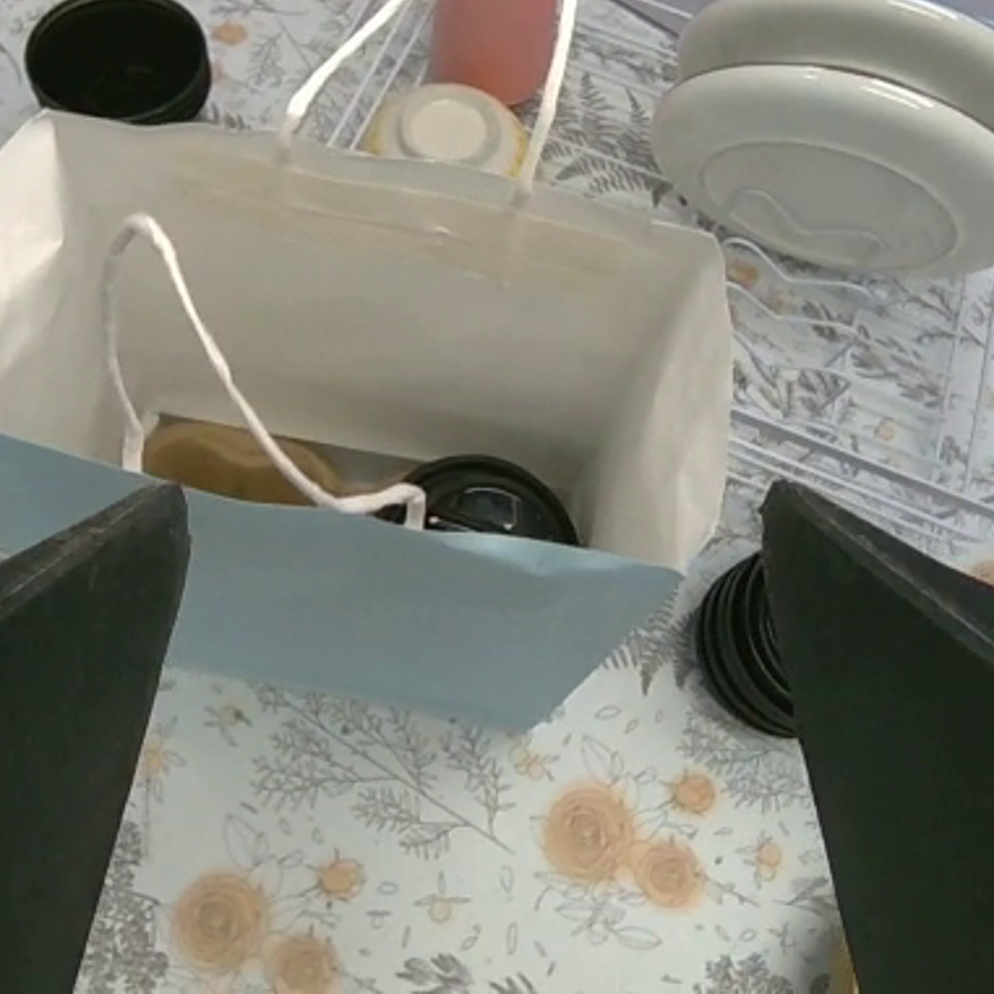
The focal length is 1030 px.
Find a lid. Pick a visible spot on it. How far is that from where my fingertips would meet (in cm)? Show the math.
Where the fingertips would meet: at (471, 511), depth: about 14.9 cm
Lid: at (118, 53), depth: about 55.6 cm
Ahead = object depth - fingertip depth = 55.6 - 14.9 = 40.7 cm
Right of the fingertips: about -19.6 cm
Down from the fingertips: about -19.7 cm
Distance = sqrt(ahead^2 + right^2 + down^2) = sqrt(40.7^2 + (-19.6)^2 + (-19.7)^2) = 49.3 cm
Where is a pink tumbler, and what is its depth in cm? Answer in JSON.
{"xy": [494, 9], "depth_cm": 57.1}
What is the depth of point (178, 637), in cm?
42.4
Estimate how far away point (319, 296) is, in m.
0.375
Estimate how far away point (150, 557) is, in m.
0.133
